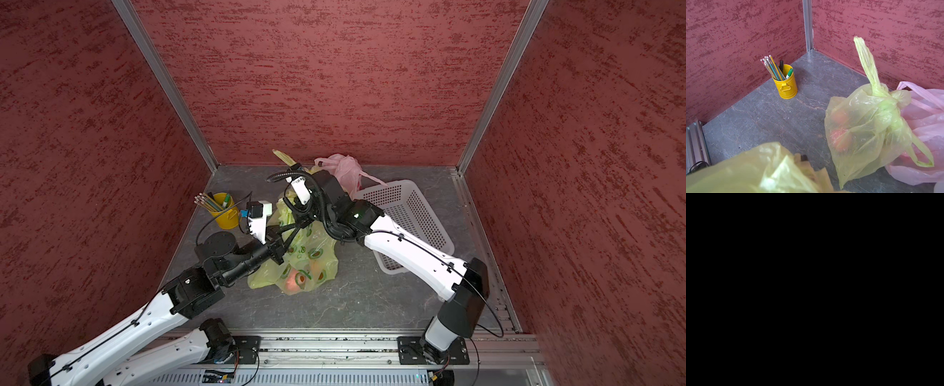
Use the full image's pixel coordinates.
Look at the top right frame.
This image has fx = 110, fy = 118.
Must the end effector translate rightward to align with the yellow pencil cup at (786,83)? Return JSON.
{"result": false}

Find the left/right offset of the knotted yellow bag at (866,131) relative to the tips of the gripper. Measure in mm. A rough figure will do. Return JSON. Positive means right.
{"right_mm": 156}

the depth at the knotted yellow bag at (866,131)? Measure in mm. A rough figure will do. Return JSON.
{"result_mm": 263}

